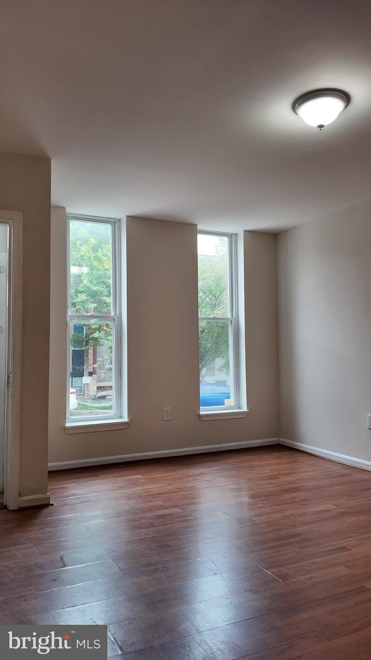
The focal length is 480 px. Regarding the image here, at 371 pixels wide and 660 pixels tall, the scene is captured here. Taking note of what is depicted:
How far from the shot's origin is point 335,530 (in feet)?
9.36

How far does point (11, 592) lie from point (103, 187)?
304 centimetres

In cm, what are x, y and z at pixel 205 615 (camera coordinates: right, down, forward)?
(8, 115, 193)

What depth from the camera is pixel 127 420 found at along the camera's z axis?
473cm

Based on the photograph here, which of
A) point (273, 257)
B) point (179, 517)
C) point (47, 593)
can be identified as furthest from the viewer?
point (273, 257)

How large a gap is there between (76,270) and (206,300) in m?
1.53

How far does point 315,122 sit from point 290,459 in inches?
126

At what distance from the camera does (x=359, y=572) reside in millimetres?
2307

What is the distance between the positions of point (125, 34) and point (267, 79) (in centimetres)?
78

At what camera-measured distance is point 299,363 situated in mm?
5254

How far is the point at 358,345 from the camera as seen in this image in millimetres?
4453

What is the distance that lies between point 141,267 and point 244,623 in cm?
359

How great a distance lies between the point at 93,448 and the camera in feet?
15.0

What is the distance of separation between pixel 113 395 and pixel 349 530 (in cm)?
272

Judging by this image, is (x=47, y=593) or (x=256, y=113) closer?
(x=47, y=593)

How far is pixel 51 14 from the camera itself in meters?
2.01

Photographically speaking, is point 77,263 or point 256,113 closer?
point 256,113

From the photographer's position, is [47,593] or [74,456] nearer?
[47,593]

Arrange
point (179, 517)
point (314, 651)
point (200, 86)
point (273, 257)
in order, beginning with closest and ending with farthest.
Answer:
point (314, 651) < point (200, 86) < point (179, 517) < point (273, 257)

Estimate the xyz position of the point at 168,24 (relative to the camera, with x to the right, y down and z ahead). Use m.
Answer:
(-0.07, -1.32, 2.08)

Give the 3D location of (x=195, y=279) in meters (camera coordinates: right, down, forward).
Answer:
(0.10, -0.55, 5.23)

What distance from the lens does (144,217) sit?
4938 mm

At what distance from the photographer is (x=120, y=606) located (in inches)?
78.8
